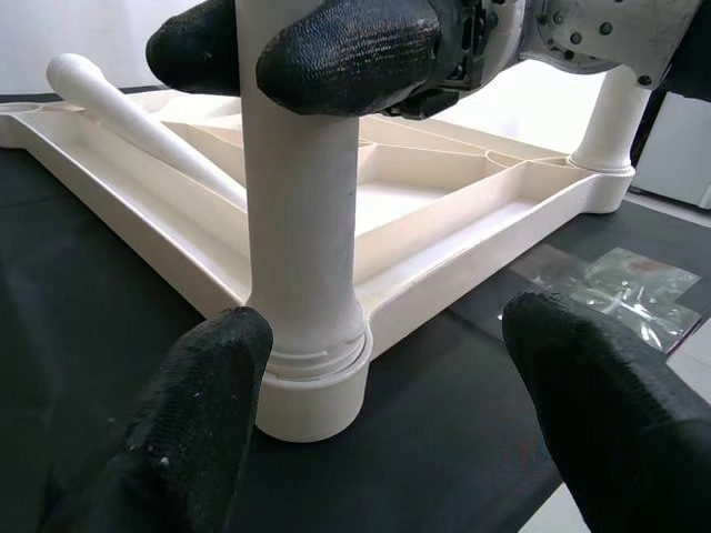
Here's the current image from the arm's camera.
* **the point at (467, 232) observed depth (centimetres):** 36.4
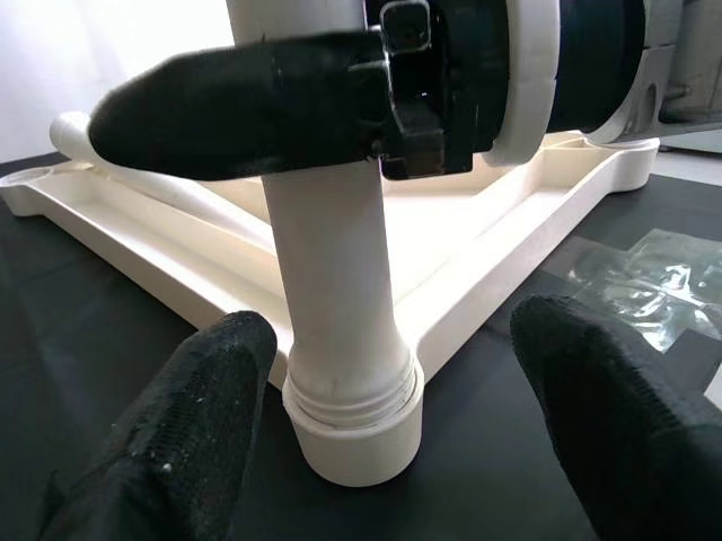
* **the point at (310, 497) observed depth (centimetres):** 17.2
